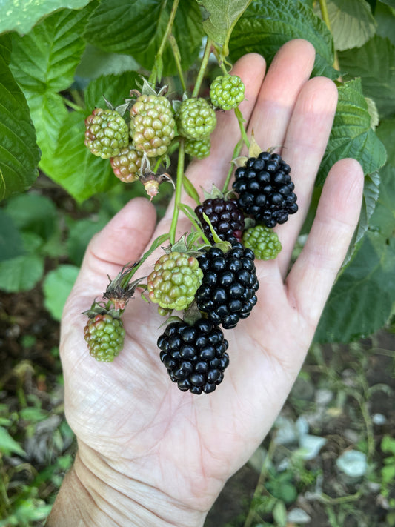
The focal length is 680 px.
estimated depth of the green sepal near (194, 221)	10 in
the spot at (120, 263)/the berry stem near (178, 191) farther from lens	the spot at (120, 263)
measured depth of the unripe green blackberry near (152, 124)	9 in
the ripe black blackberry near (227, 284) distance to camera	9 in
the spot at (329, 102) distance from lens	11 in
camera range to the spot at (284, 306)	12 in
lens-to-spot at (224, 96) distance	10 in
